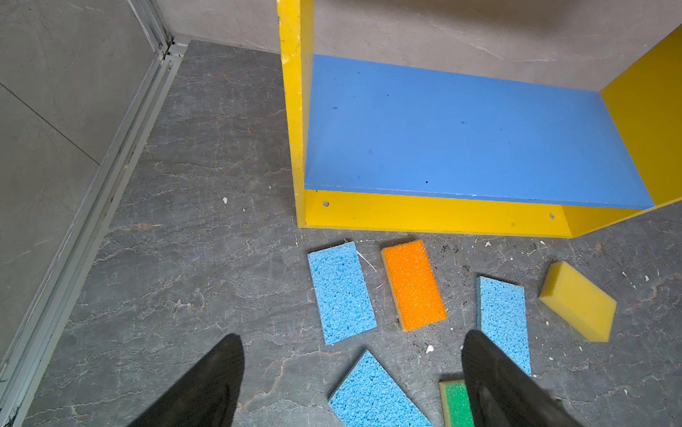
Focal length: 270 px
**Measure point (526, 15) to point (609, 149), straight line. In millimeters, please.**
288 mm.

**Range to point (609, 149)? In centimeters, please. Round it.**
38 cm.

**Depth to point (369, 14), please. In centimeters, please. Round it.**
50 cm.

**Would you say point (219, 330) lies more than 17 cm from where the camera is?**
Yes.

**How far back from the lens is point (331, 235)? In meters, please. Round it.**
0.44 m.

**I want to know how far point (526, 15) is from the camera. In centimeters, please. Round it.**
48 cm.

